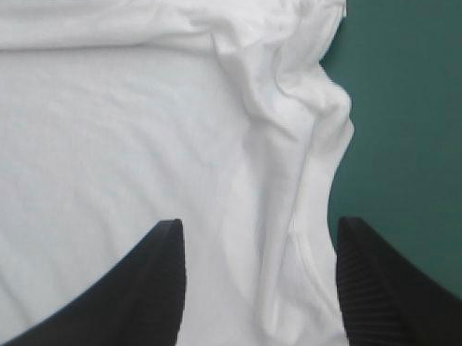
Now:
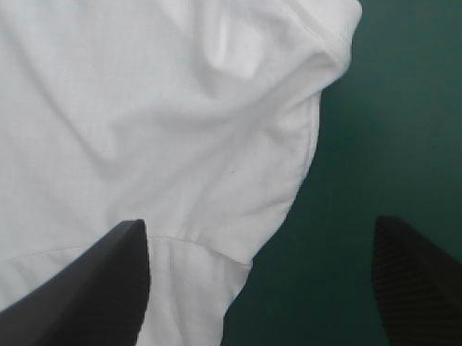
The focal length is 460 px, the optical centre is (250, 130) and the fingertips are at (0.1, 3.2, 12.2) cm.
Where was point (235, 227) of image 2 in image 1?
out of view
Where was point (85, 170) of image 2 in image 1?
out of view
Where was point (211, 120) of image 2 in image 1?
out of view
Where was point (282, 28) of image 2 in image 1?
[316, 313]
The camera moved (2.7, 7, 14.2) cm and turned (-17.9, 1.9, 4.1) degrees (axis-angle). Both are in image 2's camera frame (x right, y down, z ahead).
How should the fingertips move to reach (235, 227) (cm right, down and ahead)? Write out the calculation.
Match in image 1: out of view, so can't triangulate
Depth ≈ 24.9 cm
Right of the camera = (x − centre x) × depth / focal length = (235 − 250) × 24.9 / 460 = -0.8 cm
Down from the camera = (y − centre y) × depth / focal length = (227 − 130) × 24.9 / 460 = 5.3 cm
Offset = (right, down, depth) − fingertips = (-0.8, 5.3, 24.9) − (0.1, 3.2, 12.2) = (-0.9, 2.1, 12.7) cm
Between the fingers? no
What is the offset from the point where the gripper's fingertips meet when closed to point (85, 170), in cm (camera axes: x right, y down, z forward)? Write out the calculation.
Match in image 1: out of view, so can't triangulate
Depth ≈ 25.3 cm
Right of the camera = (x − centre x) × depth / focal length = (85 − 250) × 25.3 / 460 = -9.1 cm
Down from the camera = (y − centre y) × depth / focal length = (170 − 130) × 25.3 / 460 = 2.2 cm
Offset = (right, down, depth) − fingertips = (-9.1, 2.2, 25.3) − (0.1, 3.2, 12.2) = (-9.2, -1.0, 13.1) cm
Between the fingers? no
